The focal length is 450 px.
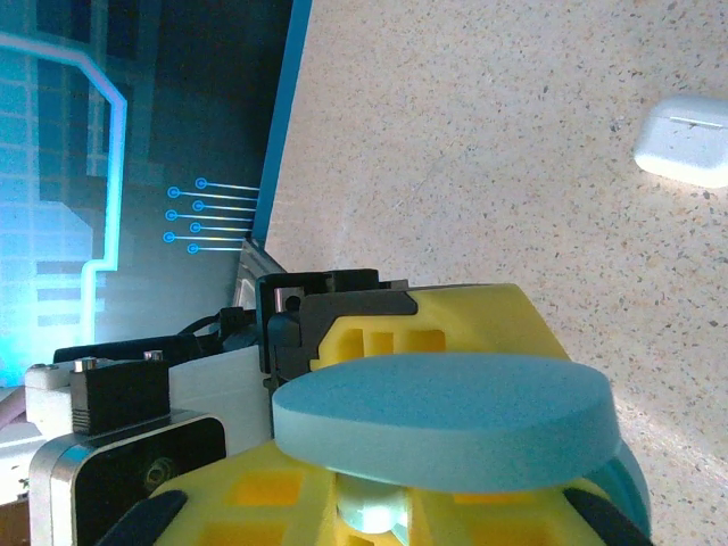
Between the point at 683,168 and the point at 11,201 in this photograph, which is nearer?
the point at 683,168

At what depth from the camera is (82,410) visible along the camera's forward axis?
0.362 ft

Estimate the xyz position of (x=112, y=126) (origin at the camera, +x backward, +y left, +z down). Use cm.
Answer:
(-59.4, 34.2, -20.3)

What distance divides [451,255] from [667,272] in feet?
0.576

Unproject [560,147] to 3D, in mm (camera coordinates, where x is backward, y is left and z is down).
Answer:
(-325, -143, -96)

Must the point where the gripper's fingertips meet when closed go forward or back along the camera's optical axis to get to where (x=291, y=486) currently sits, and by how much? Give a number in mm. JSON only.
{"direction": "back", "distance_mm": 23}

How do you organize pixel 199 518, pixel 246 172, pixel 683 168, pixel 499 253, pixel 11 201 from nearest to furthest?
pixel 199 518
pixel 683 168
pixel 499 253
pixel 11 201
pixel 246 172

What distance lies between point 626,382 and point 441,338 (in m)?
0.252

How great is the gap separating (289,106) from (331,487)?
2.172 feet

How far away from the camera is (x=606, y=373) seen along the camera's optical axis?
302 mm

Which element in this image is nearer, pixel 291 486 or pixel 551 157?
pixel 291 486

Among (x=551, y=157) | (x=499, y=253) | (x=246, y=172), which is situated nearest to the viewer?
(x=551, y=157)

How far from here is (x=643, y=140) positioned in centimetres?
26.4

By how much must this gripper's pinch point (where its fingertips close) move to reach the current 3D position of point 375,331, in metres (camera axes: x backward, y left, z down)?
(-0.019, -0.001, -0.021)

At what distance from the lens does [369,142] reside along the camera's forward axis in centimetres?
50.2

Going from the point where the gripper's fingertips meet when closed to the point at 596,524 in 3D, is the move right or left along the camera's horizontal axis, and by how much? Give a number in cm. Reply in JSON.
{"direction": "right", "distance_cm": 2.7}

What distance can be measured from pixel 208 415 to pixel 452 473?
0.089 meters

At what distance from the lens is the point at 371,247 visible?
0.502m

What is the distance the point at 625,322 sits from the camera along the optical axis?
0.292 metres

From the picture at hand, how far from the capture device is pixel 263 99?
2.268 ft

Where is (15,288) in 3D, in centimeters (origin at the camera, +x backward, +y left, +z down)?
(-61.4, 48.8, 1.5)

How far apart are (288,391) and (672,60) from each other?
1.027 ft

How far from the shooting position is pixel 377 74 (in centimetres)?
48.8

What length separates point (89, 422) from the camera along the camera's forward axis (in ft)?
0.357

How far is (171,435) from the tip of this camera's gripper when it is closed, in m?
0.056

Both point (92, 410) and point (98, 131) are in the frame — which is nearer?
point (92, 410)

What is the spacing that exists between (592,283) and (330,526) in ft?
0.957
